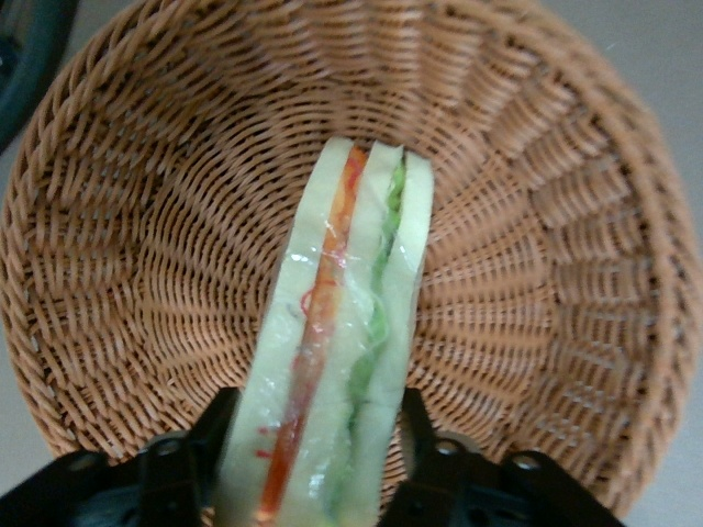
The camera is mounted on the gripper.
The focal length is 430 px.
direct distance the sandwich at pixel column 343, row 331–the basket weave at pixel column 144, row 276 = 5.7 in
distance from camera to the sandwich at pixel column 343, row 331 = 5.3 in
estimated depth of the basket weave at pixel column 144, row 276 = 9.0 in
camera range to pixel column 274, row 361 = 5.2 in
pixel column 101, row 469 distance from lens = 4.1 in
range to pixel column 18, row 278 = 7.5 in
greater camera distance (pixel column 120, row 130, pixel column 337, row 438) = pixel column 120, row 130
pixel column 58, row 93 z-depth = 6.8 in
